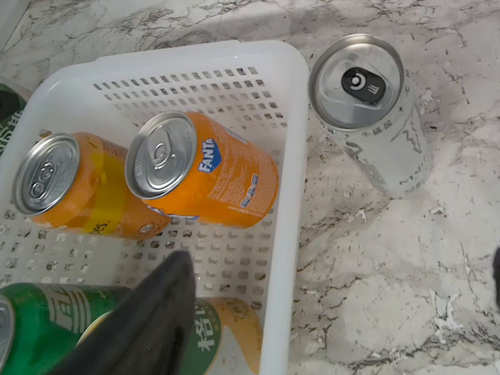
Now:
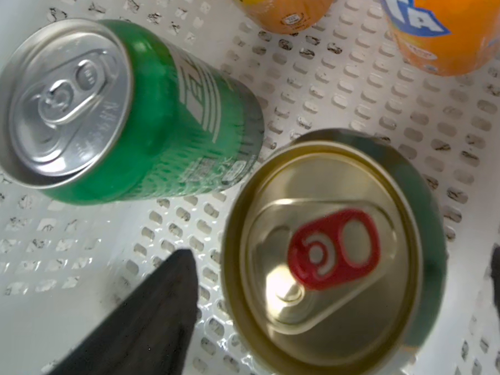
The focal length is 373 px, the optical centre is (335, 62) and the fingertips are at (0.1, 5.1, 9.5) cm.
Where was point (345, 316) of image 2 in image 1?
out of view
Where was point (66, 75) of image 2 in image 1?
out of view
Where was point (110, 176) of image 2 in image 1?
out of view
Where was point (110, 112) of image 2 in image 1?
[2, 345]
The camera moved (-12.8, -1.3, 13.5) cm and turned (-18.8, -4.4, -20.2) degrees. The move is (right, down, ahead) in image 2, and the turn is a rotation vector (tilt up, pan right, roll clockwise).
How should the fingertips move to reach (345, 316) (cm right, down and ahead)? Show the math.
In image 1: out of view, so can't triangulate
Depth ≈ 9.1 cm
Right of the camera ≈ 0.2 cm
Down from the camera ≈ 5.8 cm
Offset = (right, down, depth) - fingertips = (0.2, 5.8, 9.1) - (0.1, 5.1, 9.5) = (0.1, 0.7, -0.4) cm
Would the fingertips close on that exact spot? yes
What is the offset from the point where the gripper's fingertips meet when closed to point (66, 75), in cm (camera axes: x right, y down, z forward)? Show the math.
In image 1: out of view, so can't triangulate
Depth ≈ 12.6 cm
Right of the camera = (x - centre x) × depth / focal length = (66 - 335) × 12.6 / 373 = -9.1 cm
Down from the camera = (y - centre y) × depth / focal length = (75 - 62) × 12.6 / 373 = 0.4 cm
Offset = (right, down, depth) - fingertips = (-9.1, 0.4, 12.6) - (0.1, 5.1, 9.5) = (-9.2, -4.7, 3.1) cm
Would the fingertips close on that exact spot? no
